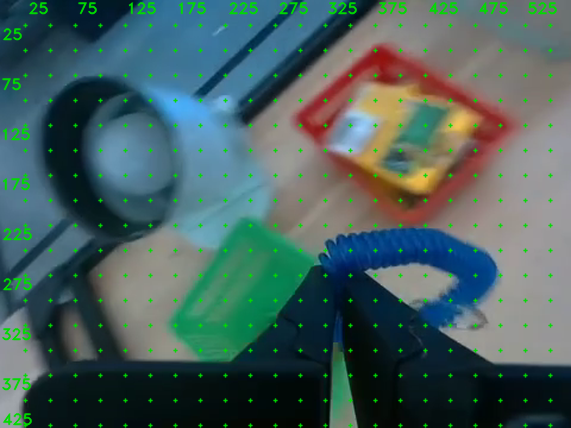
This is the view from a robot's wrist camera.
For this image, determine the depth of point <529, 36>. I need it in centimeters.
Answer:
About 36.4 cm.
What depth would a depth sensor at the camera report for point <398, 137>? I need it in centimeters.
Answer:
Estimated at 31.2 cm.
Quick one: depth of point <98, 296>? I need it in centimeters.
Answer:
Its depth is about 43.5 cm.
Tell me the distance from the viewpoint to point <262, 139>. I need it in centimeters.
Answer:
44.0 cm, roughly.
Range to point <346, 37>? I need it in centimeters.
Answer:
It's about 45.6 cm away.
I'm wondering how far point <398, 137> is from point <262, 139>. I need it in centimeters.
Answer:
Just about 17.5 cm.
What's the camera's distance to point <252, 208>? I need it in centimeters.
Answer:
Close to 38.9 cm.
